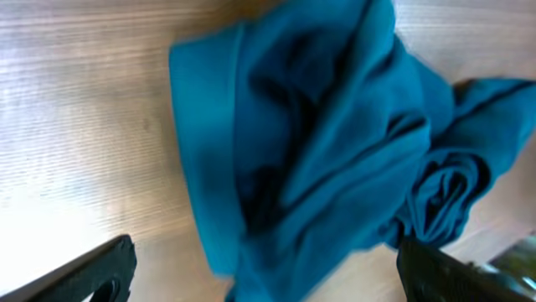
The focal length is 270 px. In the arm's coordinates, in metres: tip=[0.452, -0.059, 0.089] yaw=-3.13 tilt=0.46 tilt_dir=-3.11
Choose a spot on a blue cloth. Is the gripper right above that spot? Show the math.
Blue cloth: at (345, 155)
Going straight down, the gripper lands at: (205, 153)
Offset right in the picture ≈ 0.087 m
Offset up in the picture ≈ -0.008 m
Picture right, in the arm's axes = (cos(yaw), sin(yaw)) = (cos(-3.13), sin(-3.13)) = (-1.000, -0.012)
Picture up, in the arm's axes = (-sin(yaw), cos(yaw)) = (0.012, -1.000)
Move = offset right × picture right + offset up × picture up = 0.087 × (-1.000, -0.012) + (-0.008) × (0.012, -1.000) = (-0.087, 0.007) m
New position = tip + move = (0.452, -0.059) + (-0.087, 0.007) = (0.365, -0.052) m
Distance to move = √((-0.087)² + 0.007²) = 0.087 m
Lined up (within 0.02 m)? 0.087 ≥ 0.02, so no
